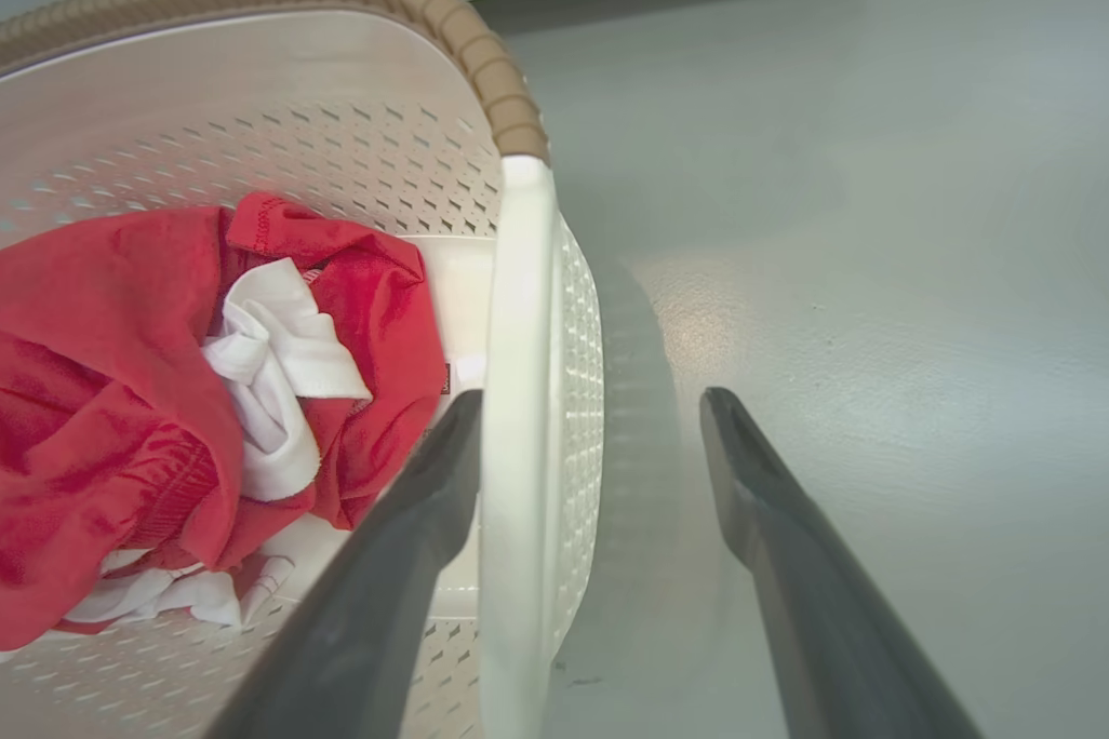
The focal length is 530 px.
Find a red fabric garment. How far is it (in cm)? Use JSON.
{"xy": [82, 438], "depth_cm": 16.9}
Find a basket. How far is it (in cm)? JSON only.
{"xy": [314, 81], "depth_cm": 15.8}
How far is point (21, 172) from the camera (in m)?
0.193
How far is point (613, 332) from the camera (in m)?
0.247
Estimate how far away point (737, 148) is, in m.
0.235
